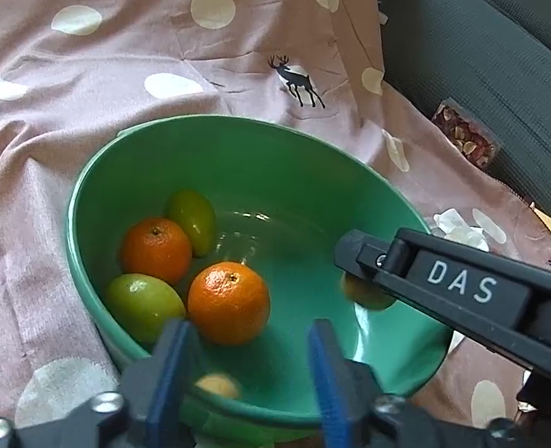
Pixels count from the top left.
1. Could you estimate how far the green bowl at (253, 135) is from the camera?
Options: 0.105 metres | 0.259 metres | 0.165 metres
0.259 metres
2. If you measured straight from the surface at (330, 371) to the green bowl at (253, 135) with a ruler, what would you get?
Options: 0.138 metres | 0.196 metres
0.196 metres
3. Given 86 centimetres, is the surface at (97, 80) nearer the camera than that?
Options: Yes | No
Yes
